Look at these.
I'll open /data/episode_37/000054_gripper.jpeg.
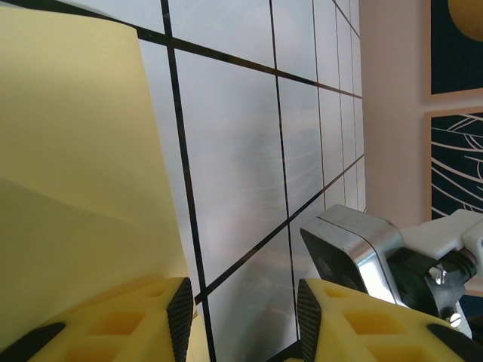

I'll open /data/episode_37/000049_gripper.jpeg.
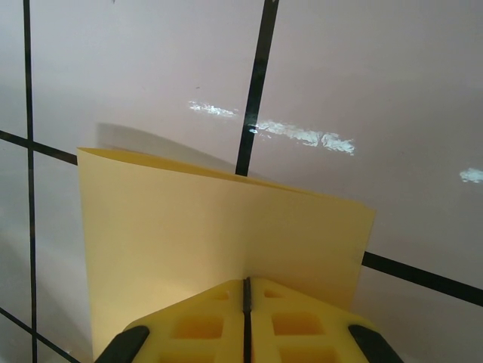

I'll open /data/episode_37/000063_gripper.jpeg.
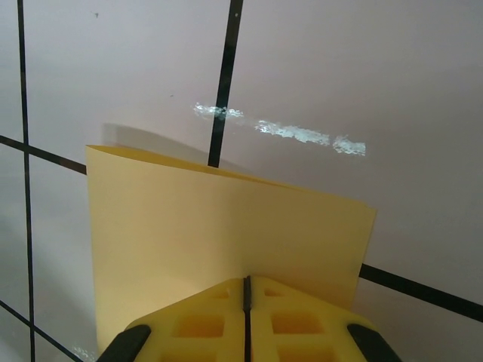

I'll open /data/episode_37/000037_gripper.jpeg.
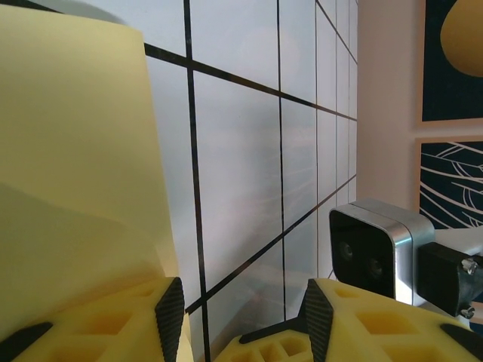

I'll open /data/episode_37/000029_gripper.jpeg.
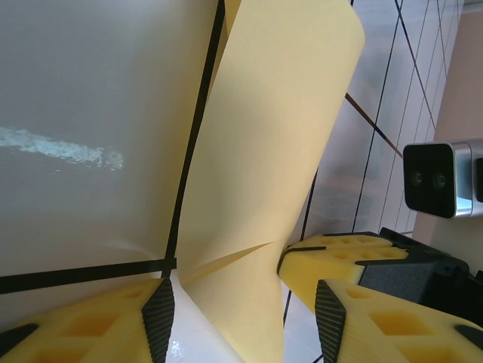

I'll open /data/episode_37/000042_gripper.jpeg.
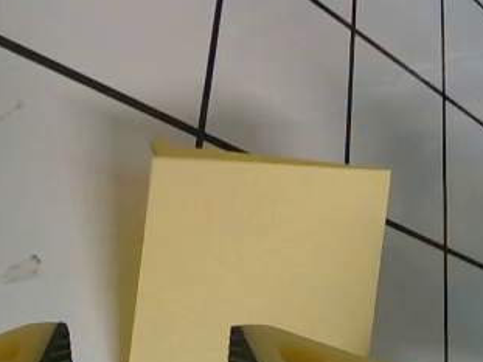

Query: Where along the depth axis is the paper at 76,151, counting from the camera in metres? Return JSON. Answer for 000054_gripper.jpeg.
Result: {"estimate_m": 0.076}
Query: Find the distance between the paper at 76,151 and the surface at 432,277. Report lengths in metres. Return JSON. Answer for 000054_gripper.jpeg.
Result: {"estimate_m": 0.116}
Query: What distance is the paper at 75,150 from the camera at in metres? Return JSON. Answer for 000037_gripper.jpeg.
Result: {"estimate_m": 0.076}
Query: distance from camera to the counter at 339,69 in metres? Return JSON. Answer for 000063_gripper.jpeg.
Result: {"estimate_m": 0.072}
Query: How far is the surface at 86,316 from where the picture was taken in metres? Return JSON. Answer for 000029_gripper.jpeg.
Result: {"estimate_m": 0.070}
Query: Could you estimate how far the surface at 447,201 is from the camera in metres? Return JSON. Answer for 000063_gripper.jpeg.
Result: {"estimate_m": 0.067}
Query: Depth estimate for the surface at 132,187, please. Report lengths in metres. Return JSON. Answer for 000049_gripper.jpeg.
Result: {"estimate_m": 0.096}
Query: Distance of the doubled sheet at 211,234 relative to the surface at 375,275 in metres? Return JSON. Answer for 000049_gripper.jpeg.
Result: {"estimate_m": 0.047}
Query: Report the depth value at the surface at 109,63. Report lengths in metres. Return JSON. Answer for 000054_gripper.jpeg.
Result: {"estimate_m": 0.086}
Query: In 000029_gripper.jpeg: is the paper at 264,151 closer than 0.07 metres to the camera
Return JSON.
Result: {"estimate": false}
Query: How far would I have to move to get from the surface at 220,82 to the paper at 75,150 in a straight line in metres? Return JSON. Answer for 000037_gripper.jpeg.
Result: {"estimate_m": 0.080}
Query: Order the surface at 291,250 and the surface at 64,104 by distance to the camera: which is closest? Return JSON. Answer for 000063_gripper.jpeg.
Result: {"estimate": "surface at 291,250"}
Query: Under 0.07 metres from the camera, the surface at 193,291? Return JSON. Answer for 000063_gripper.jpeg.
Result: {"estimate": false}
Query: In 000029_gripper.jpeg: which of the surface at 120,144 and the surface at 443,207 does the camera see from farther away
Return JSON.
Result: {"estimate": "surface at 443,207"}
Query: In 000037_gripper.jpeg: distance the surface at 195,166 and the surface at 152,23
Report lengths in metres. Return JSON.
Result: {"estimate_m": 0.054}
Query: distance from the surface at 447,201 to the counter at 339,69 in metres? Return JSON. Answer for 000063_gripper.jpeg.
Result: {"estimate_m": 0.040}
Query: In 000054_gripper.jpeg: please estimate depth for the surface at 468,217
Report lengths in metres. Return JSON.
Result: {"estimate_m": 0.120}
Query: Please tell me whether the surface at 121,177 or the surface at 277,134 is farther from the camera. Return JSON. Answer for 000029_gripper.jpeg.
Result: {"estimate": "surface at 277,134"}
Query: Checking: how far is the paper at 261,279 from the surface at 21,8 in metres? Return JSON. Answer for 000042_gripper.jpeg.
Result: {"estimate_m": 0.124}
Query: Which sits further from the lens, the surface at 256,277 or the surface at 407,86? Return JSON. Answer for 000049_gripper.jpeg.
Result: {"estimate": "surface at 256,277"}
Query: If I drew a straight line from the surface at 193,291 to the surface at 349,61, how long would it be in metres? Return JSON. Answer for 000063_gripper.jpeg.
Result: {"estimate_m": 0.083}
